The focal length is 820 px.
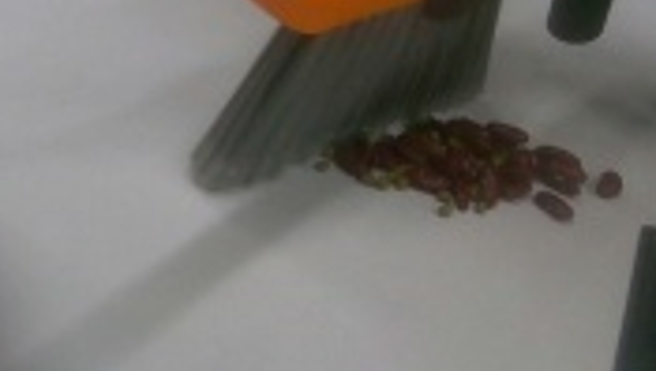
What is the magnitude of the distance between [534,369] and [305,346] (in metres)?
0.06

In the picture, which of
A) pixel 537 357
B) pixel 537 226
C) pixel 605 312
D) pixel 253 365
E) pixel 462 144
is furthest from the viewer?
pixel 462 144

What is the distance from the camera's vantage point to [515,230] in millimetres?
284

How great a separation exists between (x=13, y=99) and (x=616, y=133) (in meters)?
0.24

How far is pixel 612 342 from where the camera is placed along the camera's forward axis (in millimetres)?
251

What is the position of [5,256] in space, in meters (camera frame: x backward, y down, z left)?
(-0.210, 0.019, 0.088)

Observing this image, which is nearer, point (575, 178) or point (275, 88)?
point (275, 88)

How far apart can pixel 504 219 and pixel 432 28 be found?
7.3cm

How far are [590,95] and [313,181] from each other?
0.538 ft

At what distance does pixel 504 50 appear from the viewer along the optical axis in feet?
1.33

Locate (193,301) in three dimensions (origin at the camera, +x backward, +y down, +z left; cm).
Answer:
(-21.8, 3.1, 3.7)

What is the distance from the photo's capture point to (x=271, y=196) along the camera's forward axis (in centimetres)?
26.5

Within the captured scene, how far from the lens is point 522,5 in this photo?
46.2cm

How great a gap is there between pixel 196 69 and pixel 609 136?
169 millimetres

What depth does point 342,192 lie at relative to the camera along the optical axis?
27.7 cm

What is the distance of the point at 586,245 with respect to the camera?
0.29m

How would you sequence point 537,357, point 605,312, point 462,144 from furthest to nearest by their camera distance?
point 462,144 → point 605,312 → point 537,357

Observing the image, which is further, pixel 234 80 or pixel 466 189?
pixel 234 80

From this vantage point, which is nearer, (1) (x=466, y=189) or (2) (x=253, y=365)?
(2) (x=253, y=365)

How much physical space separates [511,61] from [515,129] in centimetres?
7.1

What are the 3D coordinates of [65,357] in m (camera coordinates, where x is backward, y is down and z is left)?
(-0.190, 0.042, 0.064)

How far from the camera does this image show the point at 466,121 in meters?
0.33

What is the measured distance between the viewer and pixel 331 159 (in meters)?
0.29
